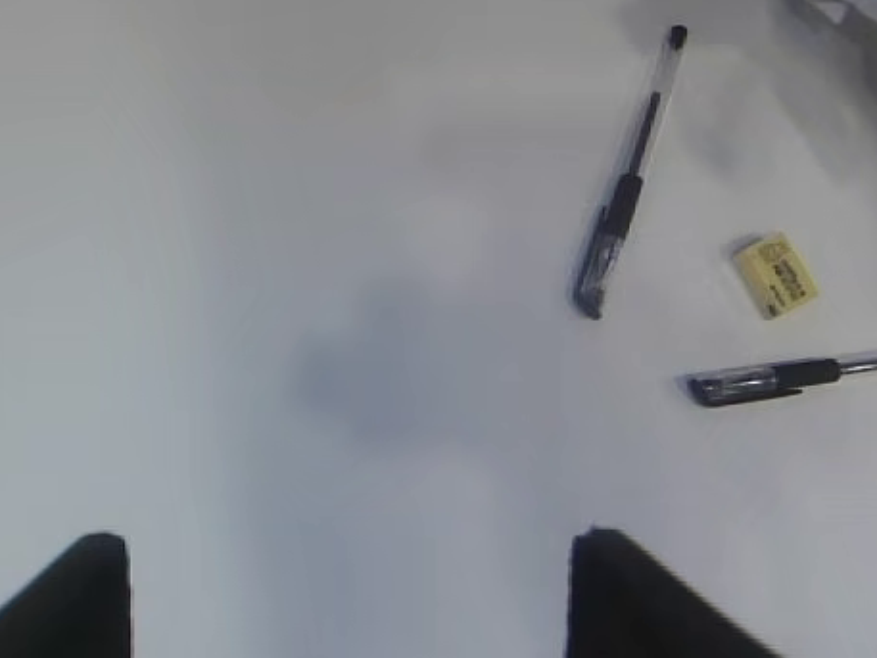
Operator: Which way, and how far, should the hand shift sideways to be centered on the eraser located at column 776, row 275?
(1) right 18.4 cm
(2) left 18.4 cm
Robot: (1) right 18.4 cm
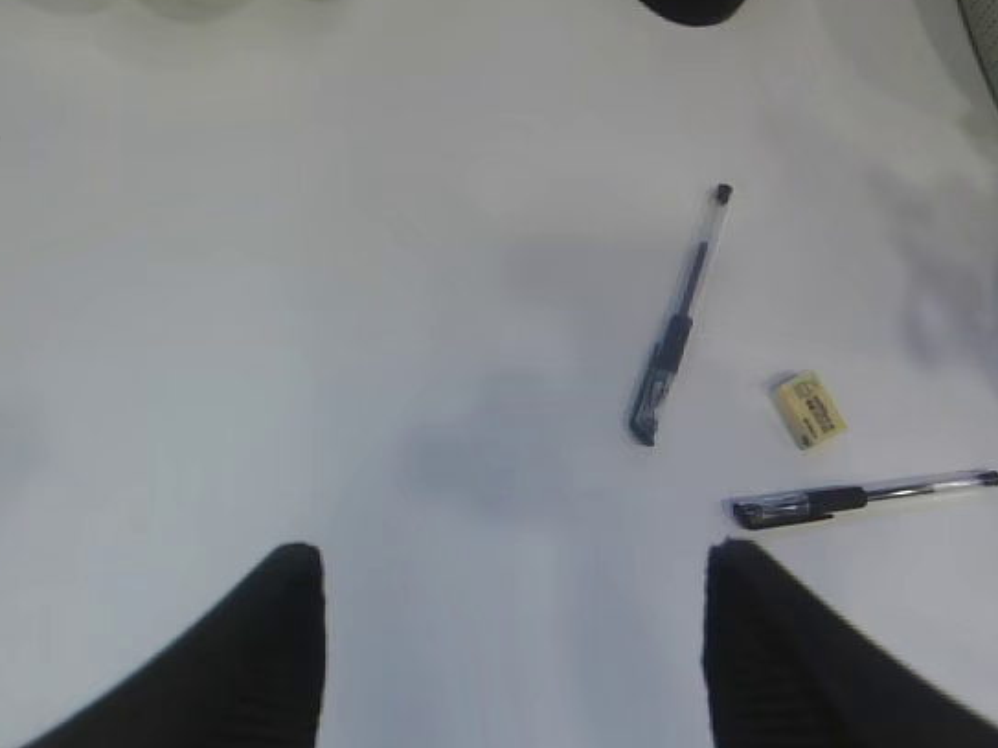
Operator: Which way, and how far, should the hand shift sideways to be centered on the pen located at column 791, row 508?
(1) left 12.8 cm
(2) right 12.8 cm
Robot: (2) right 12.8 cm
